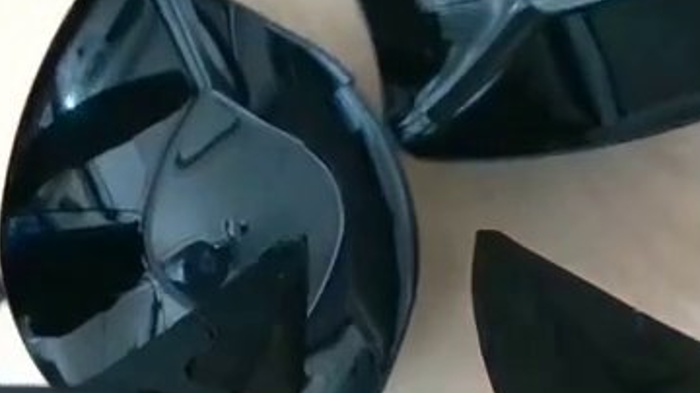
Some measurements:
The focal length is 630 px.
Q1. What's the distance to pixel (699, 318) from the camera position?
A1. 4.0 inches

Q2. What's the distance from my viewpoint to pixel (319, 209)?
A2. 3.7 inches

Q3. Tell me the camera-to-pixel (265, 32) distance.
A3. 3.7 inches

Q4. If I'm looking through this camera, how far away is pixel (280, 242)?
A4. 3.7 inches

